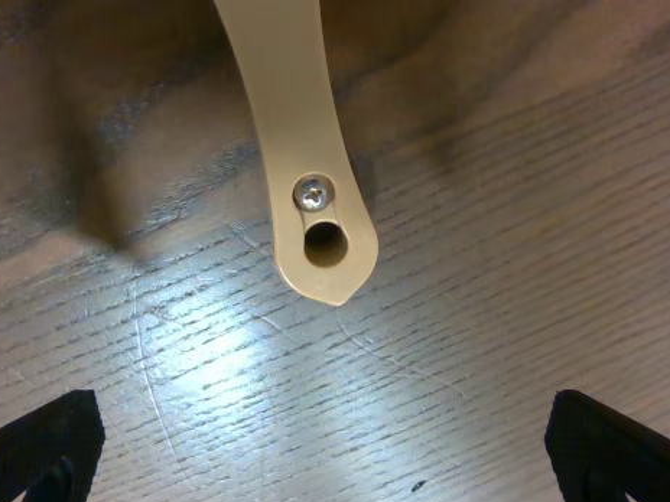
**Question:** how far forward must the claw go to be level with the beige tool handle located at [327, 245]
Give it in centimeters.
**Answer:** 3.3

**Question:** Tell me how to nudge the arm so it's aiming right at the beige tool handle located at [327, 245]. Give it in centimeters. Positive means left and down.
**Answer:** -0.1, -2.6

